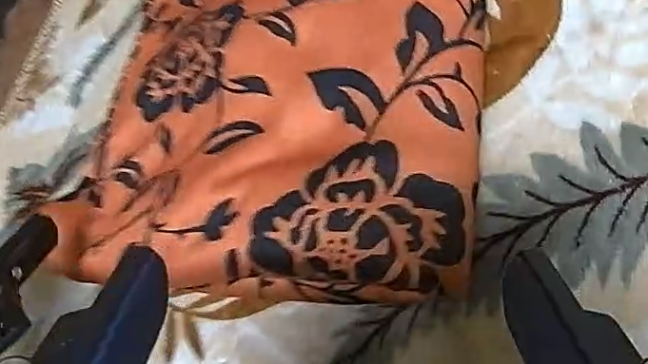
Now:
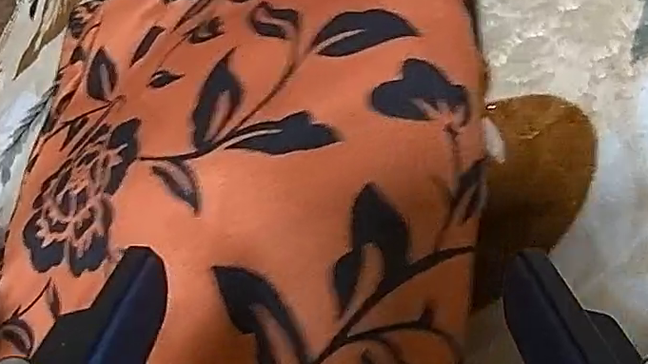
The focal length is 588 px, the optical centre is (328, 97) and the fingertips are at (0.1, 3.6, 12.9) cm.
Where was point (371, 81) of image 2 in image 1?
out of view
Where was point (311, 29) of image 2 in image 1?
out of view
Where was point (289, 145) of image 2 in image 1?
out of view
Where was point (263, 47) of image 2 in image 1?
out of view
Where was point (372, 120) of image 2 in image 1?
out of view
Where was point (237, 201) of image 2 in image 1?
[324, 29]
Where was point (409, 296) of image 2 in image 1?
[446, 60]
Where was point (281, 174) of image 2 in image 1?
[355, 6]
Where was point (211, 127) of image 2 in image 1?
out of view
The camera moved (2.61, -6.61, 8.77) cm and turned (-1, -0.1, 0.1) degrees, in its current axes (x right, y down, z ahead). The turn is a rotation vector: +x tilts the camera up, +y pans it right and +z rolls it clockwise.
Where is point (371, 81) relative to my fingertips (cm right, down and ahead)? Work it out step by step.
Match in image 1: out of view, so can't triangulate
Depth by eye ≈ 16.7 cm
Right of the camera = (x - centre x) * depth / focal length = (371 - 328) * 16.7 / 588 = 1.2 cm
Down from the camera = (y - centre y) * depth / focal length = (81 - 97) * 16.7 / 588 = -0.5 cm
Offset = (right, down, depth) - fingertips = (1.2, -0.5, 16.7) - (0.1, 3.6, 12.9) = (1.1, -4.1, 3.8) cm
Between the fingers? no
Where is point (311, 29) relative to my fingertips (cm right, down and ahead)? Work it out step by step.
Match in image 1: out of view, so can't triangulate
Depth by eye ≈ 19.1 cm
Right of the camera = (x - centre x) * depth / focal length = (311 - 328) * 19.1 / 588 = -0.6 cm
Down from the camera = (y - centre y) * depth / focal length = (29 - 97) * 19.1 / 588 = -2.2 cm
Offset = (right, down, depth) - fingertips = (-0.6, -2.2, 19.1) - (0.1, 3.6, 12.9) = (-0.7, -5.8, 6.2) cm
Between the fingers? no
